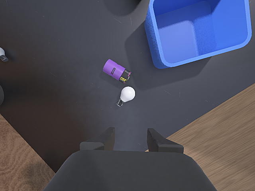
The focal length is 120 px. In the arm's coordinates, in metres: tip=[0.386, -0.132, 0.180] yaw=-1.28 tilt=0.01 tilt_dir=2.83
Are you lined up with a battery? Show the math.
Battery: at (116, 71)
Where the gripper would land: (131, 98)
Gap right in the picture ≈ -0.035 m
Gap up in the picture ≈ 0.071 m
Picture right, in the arm's axes = (cos(yaw), sin(yaw)) = (cos(-1.28), sin(-1.28)) = (0.287, -0.958)
Picture up, in the arm's axes = (-sin(yaw), cos(yaw)) = (0.958, 0.287)
Move = gap right × picture right + gap up × picture up = -0.035 × (0.287, -0.958) + 0.071 × (0.958, 0.287) = (0.058, 0.054) m
New position = tip + move = (0.386, -0.132) + (0.058, 0.054) = (0.444, -0.078) m
Distance to move = √(0.058² + 0.054²) = 0.079 m
Lined up (within 0.02 m)? 0.079 ≥ 0.02, so no
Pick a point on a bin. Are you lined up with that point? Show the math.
Bin: at (195, 29)
Where the gripper would land: (131, 98)
Gap right in the picture ≈ 0.143 m
Gap up in the picture ≈ 0.169 m
Picture right, in the arm's axes = (cos(yaw), sin(yaw)) = (cos(-1.28), sin(-1.28)) = (0.287, -0.958)
Picture up, in the arm's axes = (-sin(yaw), cos(yaw)) = (0.958, 0.287)
Move = gap right × picture right + gap up × picture up = 0.143 × (0.287, -0.958) + 0.169 × (0.958, 0.287) = (0.203, -0.088) m
New position = tip + move = (0.386, -0.132) + (0.203, -0.088) = (0.589, -0.220) m
Distance to move = √(0.203² + (-0.088)²) = 0.221 m
Lined up (within 0.02 m)? 0.221 ≥ 0.02, so no
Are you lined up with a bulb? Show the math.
Bulb: at (126, 95)
Where the gripper would land: (131, 98)
Gap right in the picture ≈ -0.014 m
Gap up in the picture ≈ 0.016 m
Picture right, in the arm's axes = (cos(yaw), sin(yaw)) = (cos(-1.28), sin(-1.28)) = (0.287, -0.958)
Picture up, in the arm's axes = (-sin(yaw), cos(yaw)) = (0.958, 0.287)
Move = gap right × picture right + gap up × picture up = -0.014 × (0.287, -0.958) + 0.016 × (0.958, 0.287) = (0.011, 0.018) m
New position = tip + move = (0.386, -0.132) + (0.011, 0.018) = (0.397, -0.114) m
Distance to move = √(0.011² + 0.018²) = 0.021 m
Lined up (within 0.02 m)? 0.021 ≥ 0.02, so no
